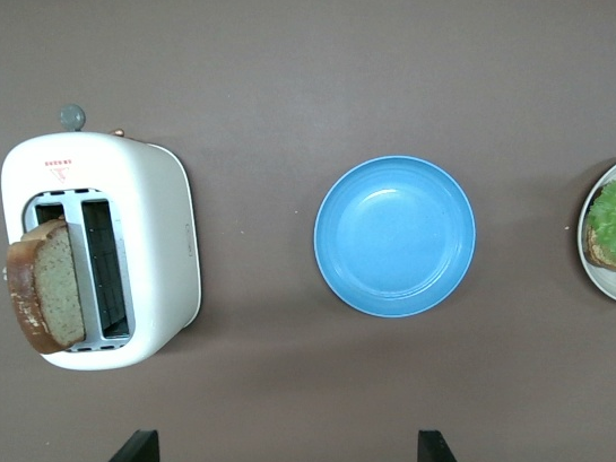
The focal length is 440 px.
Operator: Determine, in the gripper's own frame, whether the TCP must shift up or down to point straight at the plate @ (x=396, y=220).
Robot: up
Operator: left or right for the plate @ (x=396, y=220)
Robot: right
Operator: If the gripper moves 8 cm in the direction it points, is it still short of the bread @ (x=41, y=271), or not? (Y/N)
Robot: Y
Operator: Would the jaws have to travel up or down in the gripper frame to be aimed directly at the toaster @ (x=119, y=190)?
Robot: up
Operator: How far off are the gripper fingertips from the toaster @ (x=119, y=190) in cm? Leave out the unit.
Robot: 31.0
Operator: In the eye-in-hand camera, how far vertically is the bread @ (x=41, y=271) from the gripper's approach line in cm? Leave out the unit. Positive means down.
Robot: -4.8
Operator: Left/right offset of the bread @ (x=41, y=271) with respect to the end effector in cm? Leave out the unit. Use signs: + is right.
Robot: -21.0
